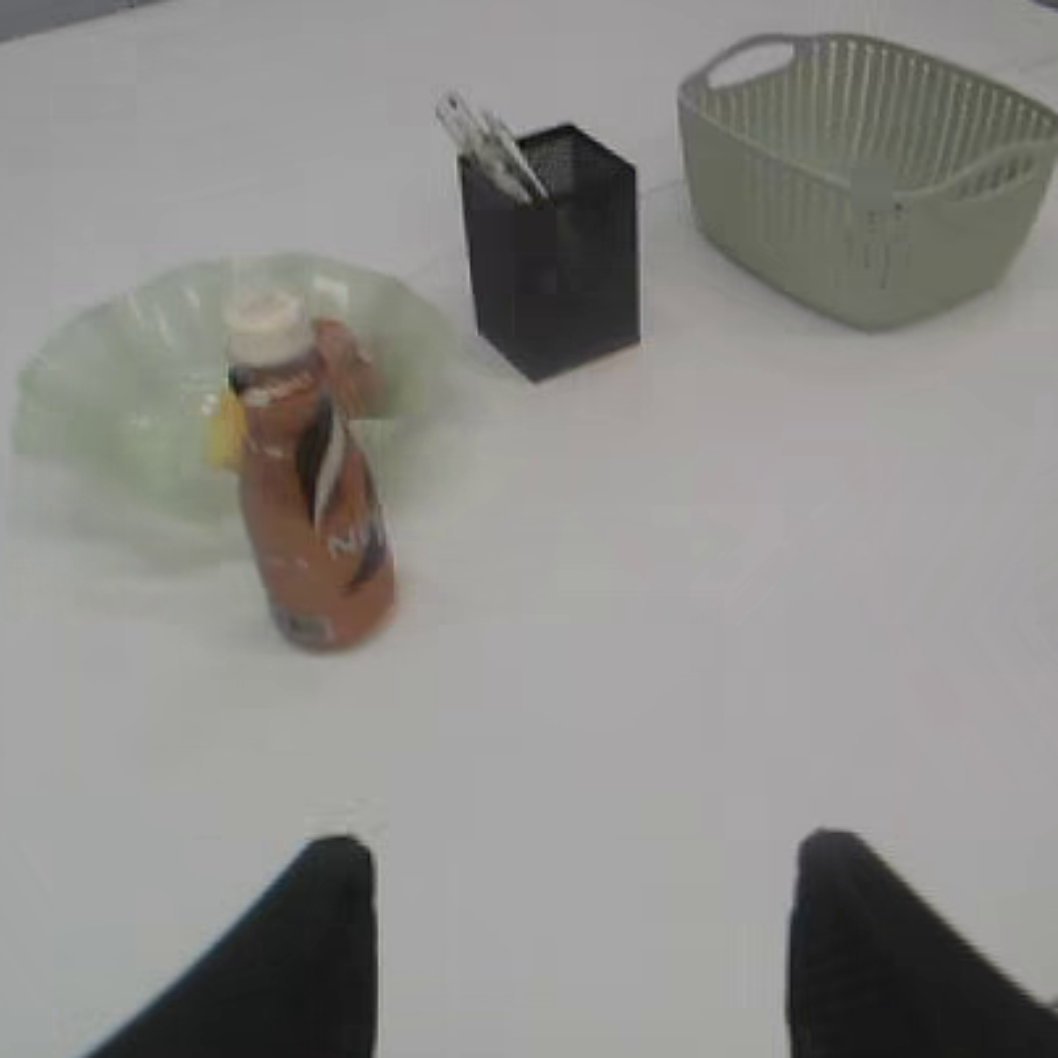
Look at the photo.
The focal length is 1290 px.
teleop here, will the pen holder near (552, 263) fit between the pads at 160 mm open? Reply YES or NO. YES
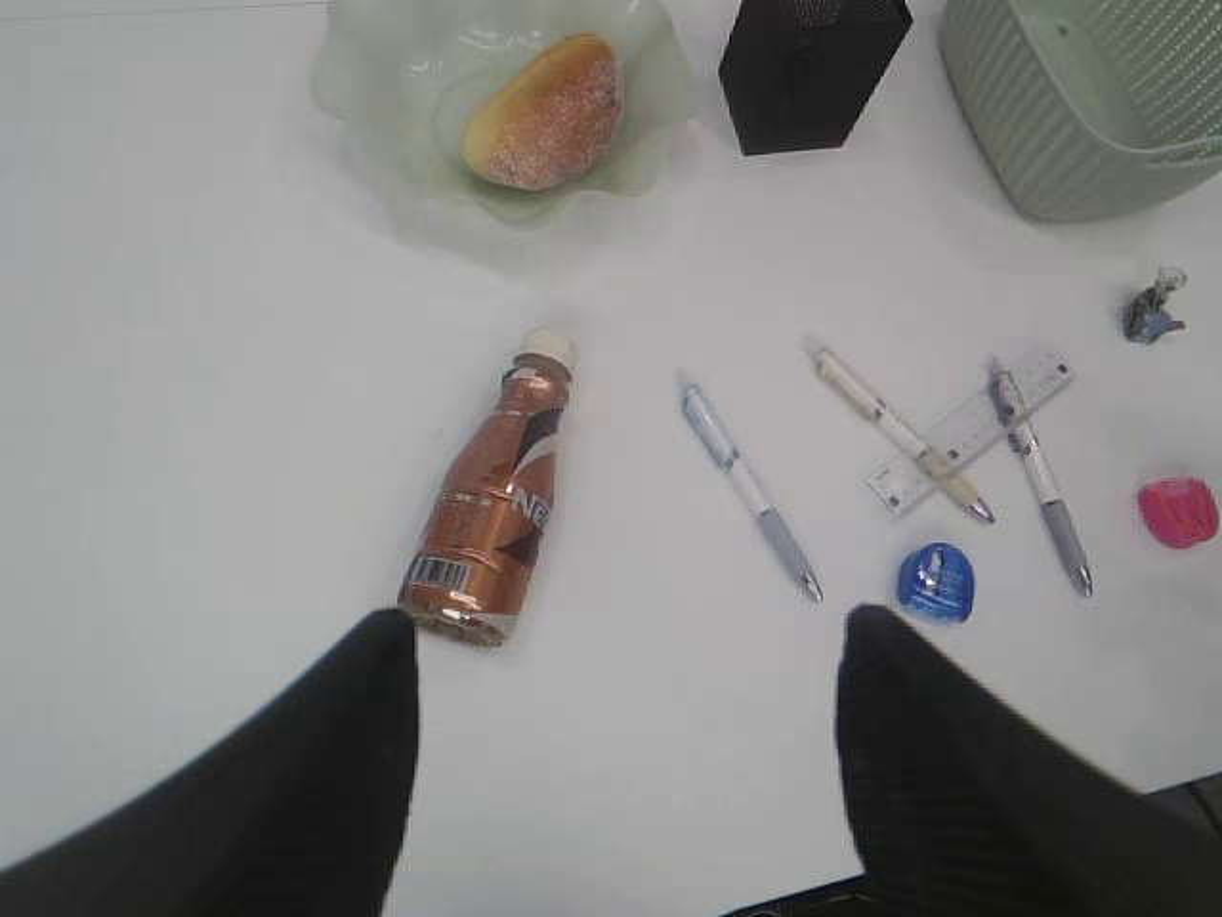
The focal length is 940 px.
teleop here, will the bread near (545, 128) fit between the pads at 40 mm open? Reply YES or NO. NO
